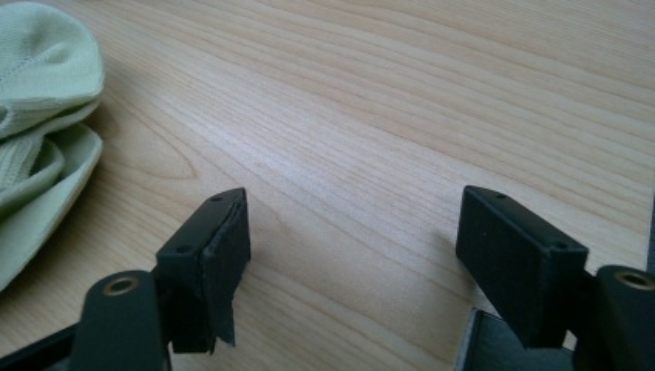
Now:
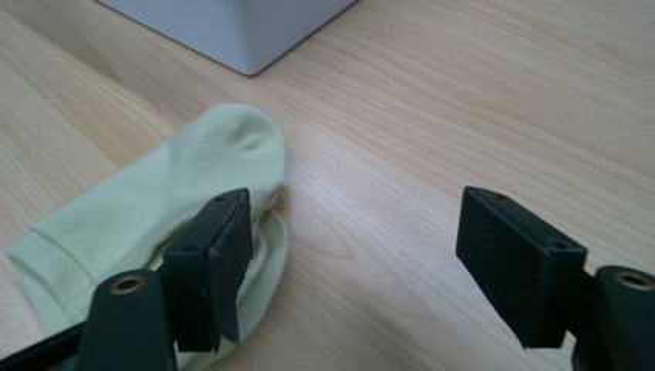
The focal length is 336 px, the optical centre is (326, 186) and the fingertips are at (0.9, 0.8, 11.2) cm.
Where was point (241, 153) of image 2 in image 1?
[44, 68]
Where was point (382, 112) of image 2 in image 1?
[247, 19]
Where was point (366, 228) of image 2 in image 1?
[217, 142]
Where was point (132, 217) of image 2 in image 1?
out of view
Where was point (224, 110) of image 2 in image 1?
[7, 11]
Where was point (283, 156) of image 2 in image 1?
[100, 68]
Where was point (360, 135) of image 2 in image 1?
[219, 46]
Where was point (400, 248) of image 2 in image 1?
[256, 159]
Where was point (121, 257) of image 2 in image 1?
out of view
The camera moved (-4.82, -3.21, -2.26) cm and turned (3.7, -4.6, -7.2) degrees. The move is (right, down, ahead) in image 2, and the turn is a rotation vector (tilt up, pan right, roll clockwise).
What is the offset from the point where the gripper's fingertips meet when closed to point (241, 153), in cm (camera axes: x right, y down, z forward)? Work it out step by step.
In image 1: (44, 68)
Lens distortion: small
With the camera's turn undone = (44, 68) rotated by (-3.7, 4.6, 7.2) degrees = (107, 68)
Parallax in x = 107 - 241 = -134 px
Pixels from centre = 107 - 326 = -219 px
Depth = (focal length * move right - pixels from centre * move ahead) / parallax = (336 * (-4.82) - (-219) * (-2.26)) / (-134) = (-1619.52 - 494.94) / (-134) = -2114.46 / (-134) = 15.8 cm
Right of the camera = (x - centre x) * depth / focal length = (241 - 326) * 15.8 / 336 = -4.0 cm
Down from the camera = (y - centre y) * depth / focal length = (153 - 186) * 15.8 / 336 = -1.6 cm
Offset = (right, down, depth) - fingertips = (-4.0, -1.6, 15.8) - (0.9, 0.8, 11.2) = (-4.9, -2.4, 4.6) cm
Between the fingers? no
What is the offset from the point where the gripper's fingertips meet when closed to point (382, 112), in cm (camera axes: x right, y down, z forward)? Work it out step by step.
In image 1: (247, 19)
Lens distortion: small
With the camera's turn undone = (247, 19) rotated by (-3.7, 4.6, 7.2) degrees = (296, 41)
Parallax in x = 296 - 382 = -86 px
Pixels from centre = 296 - 326 = -30 px
Depth = (focal length * move right - pixels from centre * move ahead) / parallax = (336 * (-4.82) - (-30) * (-2.26)) / (-86) = (-1619.52 - 67.8) / (-86) = -1687.32 / (-86) = 19.6 cm
Right of the camera = (x - centre x) * depth / focal length = (382 - 326) * 19.6 / 336 = 3.3 cm
Down from the camera = (y - centre y) * depth / focal length = (112 - 186) * 19.6 / 336 = -4.3 cm
Offset = (right, down, depth) - fingertips = (3.3, -4.3, 19.6) - (0.9, 0.8, 11.2) = (2.4, -5.1, 8.4) cm
Between the fingers? no
